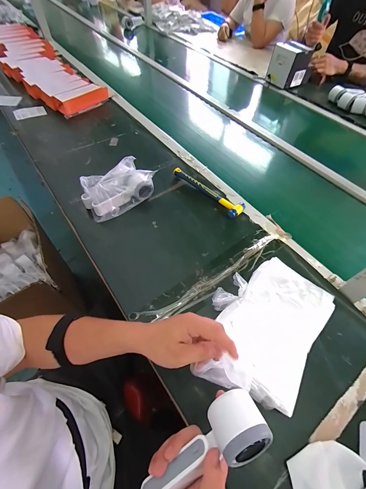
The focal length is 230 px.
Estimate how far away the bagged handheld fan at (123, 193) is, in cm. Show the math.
Edges: (83, 203), (157, 170)
True size across the line of sight ≈ 22.4 cm
Size in the image = sqrt((157 - 83)^2 + (203 - 170)^2) = 81 px
Depth = focal length * true size / size in the image = 230 * 22.4 / 81 = 63.6 cm
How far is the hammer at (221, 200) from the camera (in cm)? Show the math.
Edges: (173, 173), (243, 211)
True size across the line of sight ≈ 23.4 cm
Size in the image = sqrt((243 - 173)^2 + (211 - 173)^2) = 80 px
Depth = focal length * true size / size in the image = 230 * 23.4 / 80 = 67.3 cm
